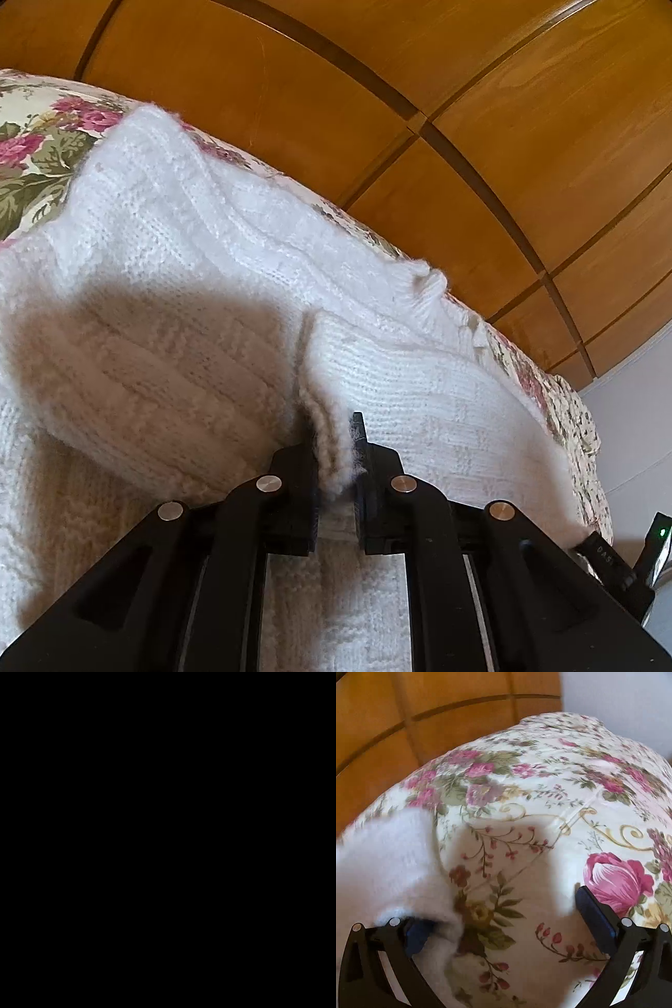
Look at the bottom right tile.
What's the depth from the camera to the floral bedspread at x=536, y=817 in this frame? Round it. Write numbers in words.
Six inches.
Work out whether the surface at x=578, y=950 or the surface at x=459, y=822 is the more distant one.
The surface at x=459, y=822.
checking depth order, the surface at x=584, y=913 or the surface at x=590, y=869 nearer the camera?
The surface at x=584, y=913.
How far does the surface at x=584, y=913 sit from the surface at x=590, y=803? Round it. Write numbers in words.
Five inches.
